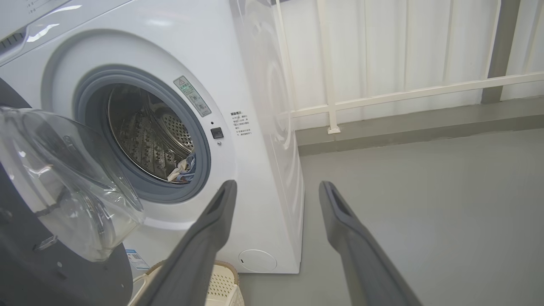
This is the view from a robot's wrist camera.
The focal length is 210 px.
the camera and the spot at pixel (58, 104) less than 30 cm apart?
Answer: No.
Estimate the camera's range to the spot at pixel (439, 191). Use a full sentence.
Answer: The spot at pixel (439, 191) is at a depth of 68.9 cm.
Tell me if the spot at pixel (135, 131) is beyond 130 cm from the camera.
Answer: No.
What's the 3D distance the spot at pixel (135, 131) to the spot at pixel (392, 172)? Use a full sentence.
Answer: The distance separating the spot at pixel (135, 131) and the spot at pixel (392, 172) is roughly 96.8 cm.
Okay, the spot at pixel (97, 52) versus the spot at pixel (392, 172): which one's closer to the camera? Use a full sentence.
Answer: Of the spot at pixel (97, 52) and the spot at pixel (392, 172), the one in front from the camera's view is the spot at pixel (97, 52).
